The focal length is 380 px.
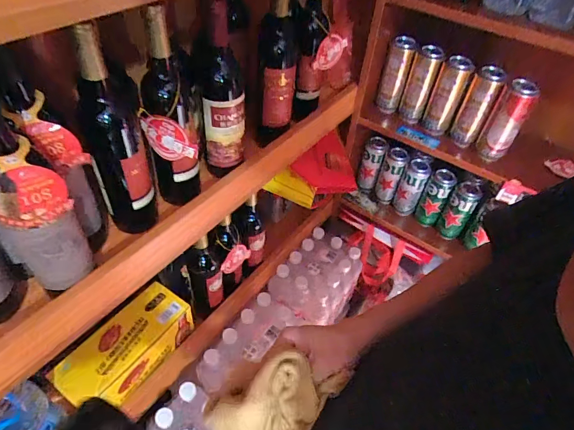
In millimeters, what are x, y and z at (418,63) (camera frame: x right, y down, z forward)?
(300, -347, 872)

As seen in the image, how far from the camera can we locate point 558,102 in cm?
86.3

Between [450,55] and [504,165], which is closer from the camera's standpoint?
[450,55]

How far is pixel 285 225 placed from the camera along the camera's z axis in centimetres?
112.2

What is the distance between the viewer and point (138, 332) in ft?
2.404

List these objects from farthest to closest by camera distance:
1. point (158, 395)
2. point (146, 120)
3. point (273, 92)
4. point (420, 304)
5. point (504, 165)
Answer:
point (504, 165), point (158, 395), point (273, 92), point (146, 120), point (420, 304)

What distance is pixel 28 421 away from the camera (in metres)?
0.583

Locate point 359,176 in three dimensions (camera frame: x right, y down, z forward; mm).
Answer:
(214, -116, 1136)

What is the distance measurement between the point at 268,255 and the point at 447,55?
2.085 feet

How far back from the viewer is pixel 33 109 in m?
0.413

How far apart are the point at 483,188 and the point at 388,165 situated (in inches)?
9.68

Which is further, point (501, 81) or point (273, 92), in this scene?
point (501, 81)

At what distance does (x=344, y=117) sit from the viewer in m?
0.924

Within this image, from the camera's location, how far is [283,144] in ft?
2.407

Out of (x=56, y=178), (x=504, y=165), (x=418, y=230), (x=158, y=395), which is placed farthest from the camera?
(x=418, y=230)

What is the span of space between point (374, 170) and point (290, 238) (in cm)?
31.5

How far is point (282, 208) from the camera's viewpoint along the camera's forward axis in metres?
1.122

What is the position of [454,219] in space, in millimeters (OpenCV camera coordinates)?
(444, 13, 1011)

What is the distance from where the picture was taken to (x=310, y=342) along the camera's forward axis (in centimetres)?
41.7

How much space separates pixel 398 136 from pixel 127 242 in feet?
2.086

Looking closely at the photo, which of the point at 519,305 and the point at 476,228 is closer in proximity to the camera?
the point at 519,305

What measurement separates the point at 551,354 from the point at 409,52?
2.295ft

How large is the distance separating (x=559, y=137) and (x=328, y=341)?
83.9cm
